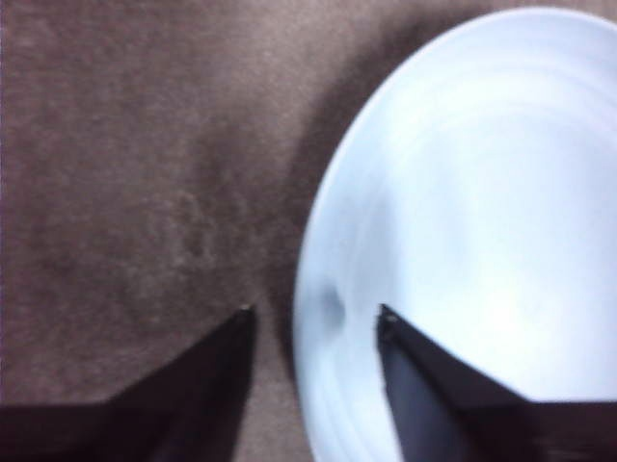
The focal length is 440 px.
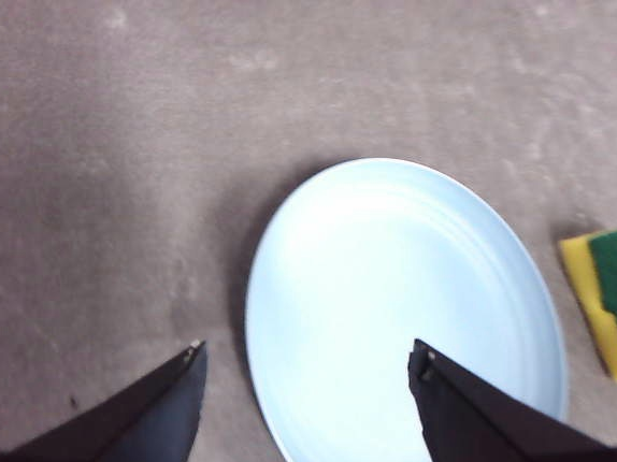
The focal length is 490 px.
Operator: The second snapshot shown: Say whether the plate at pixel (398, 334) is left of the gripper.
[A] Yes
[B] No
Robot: B
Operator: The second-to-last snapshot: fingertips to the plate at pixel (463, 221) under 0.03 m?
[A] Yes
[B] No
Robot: B
